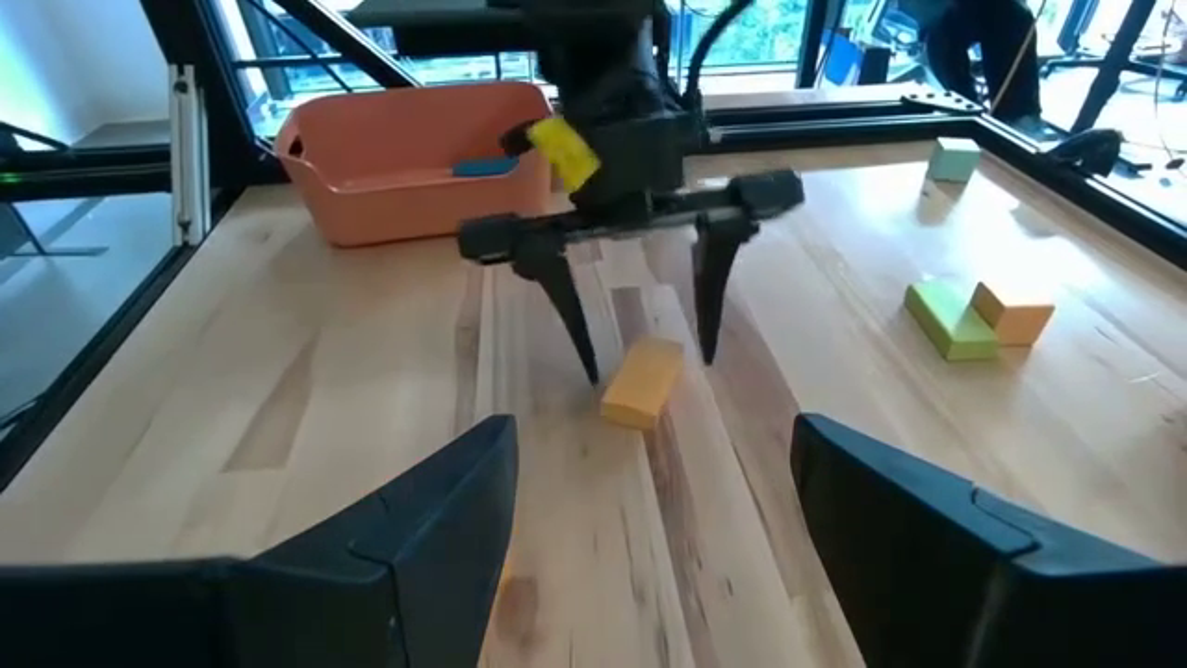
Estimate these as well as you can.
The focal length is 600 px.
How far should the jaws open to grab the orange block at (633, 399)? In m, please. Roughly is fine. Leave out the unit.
0.03
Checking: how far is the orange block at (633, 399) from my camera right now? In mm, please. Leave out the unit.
314
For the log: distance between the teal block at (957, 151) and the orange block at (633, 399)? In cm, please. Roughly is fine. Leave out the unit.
41
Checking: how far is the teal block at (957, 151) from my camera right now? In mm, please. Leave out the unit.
526
